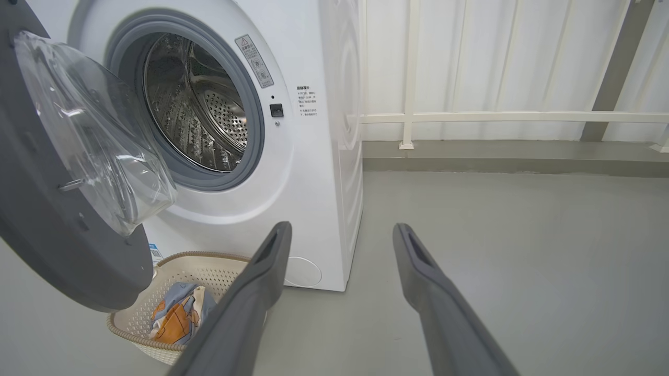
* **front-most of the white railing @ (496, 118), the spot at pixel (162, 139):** spot at pixel (162, 139)
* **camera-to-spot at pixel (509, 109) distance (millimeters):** 1156
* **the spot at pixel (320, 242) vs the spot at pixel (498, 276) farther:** spot at pixel (498, 276)
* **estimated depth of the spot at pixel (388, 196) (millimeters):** 1063
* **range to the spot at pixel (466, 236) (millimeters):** 802
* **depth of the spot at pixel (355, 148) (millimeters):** 723
